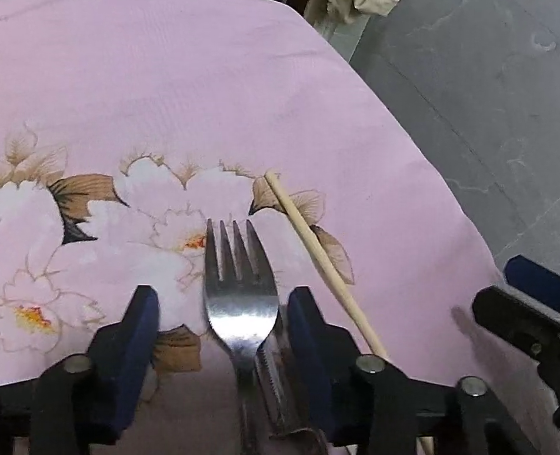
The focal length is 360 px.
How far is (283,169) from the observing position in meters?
0.190

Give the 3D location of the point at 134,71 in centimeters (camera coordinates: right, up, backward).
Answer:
(-8.7, 9.6, -19.4)

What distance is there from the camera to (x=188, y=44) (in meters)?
0.232

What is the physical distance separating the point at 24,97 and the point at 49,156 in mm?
52

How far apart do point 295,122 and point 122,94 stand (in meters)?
0.105

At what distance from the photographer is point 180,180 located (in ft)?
0.526

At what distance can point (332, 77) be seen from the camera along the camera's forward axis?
0.894 feet

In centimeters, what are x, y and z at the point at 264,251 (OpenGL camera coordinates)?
(-0.7, -1.0, -15.5)

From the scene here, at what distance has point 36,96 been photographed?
0.155 m

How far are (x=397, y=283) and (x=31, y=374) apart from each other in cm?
15.9

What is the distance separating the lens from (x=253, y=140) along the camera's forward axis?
19.5 centimetres

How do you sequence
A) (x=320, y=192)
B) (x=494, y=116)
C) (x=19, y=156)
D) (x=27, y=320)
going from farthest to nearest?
(x=494, y=116)
(x=320, y=192)
(x=19, y=156)
(x=27, y=320)

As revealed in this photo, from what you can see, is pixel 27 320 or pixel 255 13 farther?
pixel 255 13

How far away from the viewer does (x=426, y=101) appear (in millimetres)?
702

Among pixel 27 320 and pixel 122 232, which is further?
pixel 122 232

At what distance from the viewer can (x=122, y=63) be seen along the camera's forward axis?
19.5 cm

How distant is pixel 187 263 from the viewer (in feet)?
0.452

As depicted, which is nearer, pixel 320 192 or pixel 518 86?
pixel 320 192

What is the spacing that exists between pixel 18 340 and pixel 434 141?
30.64 inches

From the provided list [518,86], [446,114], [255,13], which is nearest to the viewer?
[255,13]

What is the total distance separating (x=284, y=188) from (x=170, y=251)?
0.226ft

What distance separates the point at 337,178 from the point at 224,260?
0.294 feet

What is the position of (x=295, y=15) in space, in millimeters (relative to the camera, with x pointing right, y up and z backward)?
(24, 226, -343)
